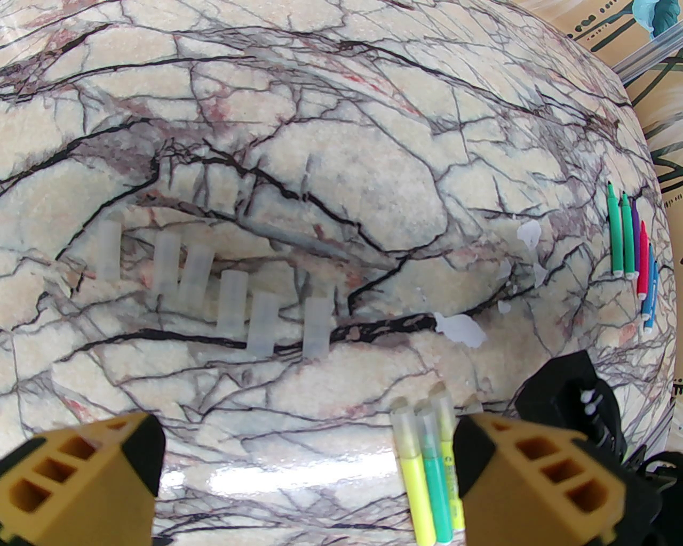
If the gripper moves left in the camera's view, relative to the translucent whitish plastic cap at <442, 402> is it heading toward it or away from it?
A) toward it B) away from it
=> B
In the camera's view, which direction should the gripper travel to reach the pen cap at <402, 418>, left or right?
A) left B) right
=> B
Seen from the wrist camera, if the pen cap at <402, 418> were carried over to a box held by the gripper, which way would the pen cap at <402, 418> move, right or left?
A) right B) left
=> B
